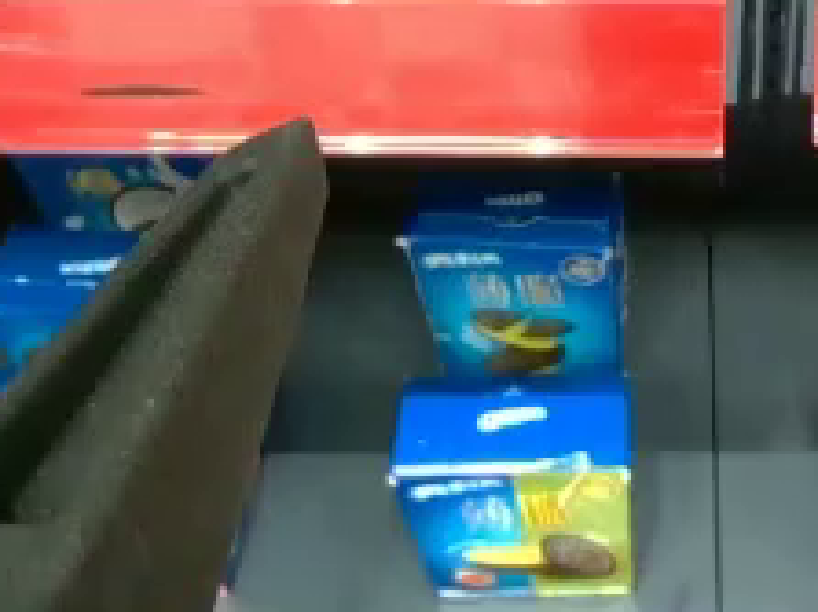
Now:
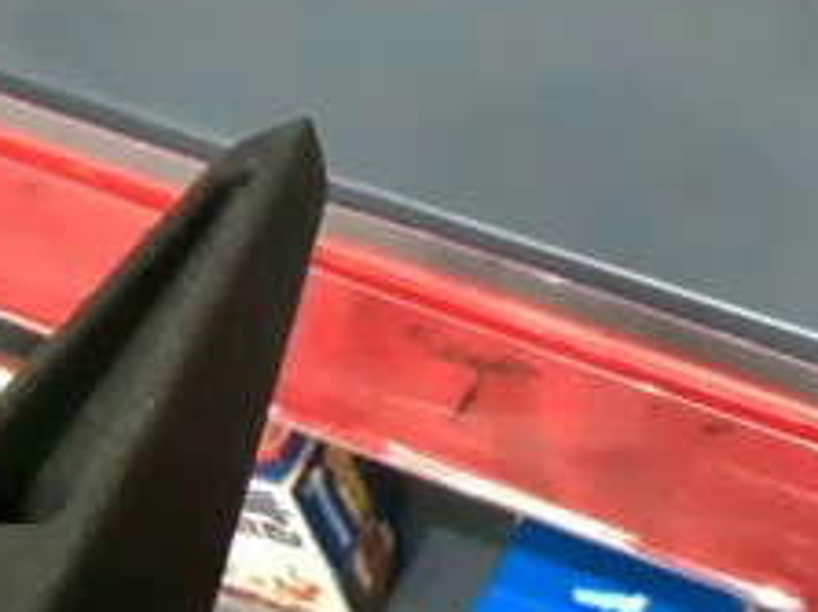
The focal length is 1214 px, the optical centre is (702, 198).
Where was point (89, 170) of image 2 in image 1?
out of view
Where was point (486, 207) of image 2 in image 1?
out of view
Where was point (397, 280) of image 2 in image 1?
out of view
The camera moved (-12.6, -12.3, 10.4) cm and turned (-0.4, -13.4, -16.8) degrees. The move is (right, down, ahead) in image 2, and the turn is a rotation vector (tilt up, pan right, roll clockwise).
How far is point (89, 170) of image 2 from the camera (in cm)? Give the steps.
Same point in image 1: out of view, so can't triangulate
Depth by eye ≈ 20.2 cm
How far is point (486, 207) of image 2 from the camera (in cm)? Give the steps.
Same point in image 1: out of view, so can't triangulate
Depth by eye ≈ 19.7 cm
